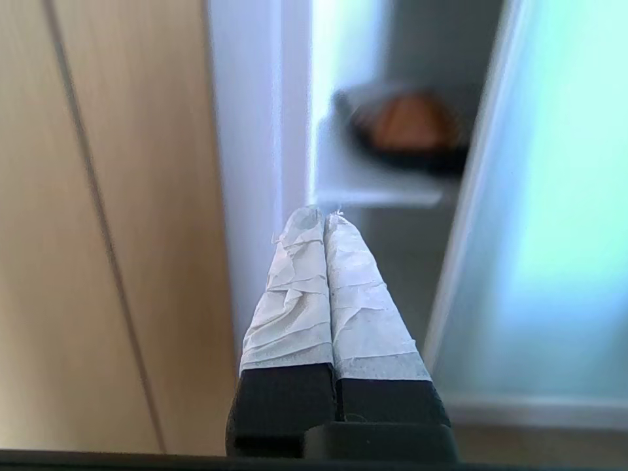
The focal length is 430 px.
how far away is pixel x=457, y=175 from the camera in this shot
~88.0 centimeters
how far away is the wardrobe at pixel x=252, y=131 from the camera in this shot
~64.1 centimeters
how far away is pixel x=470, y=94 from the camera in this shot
~87.0 centimeters
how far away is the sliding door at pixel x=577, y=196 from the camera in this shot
~75.8 centimeters
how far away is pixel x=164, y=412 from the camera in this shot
~78.6 centimeters
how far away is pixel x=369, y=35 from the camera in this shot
~111.0 centimeters
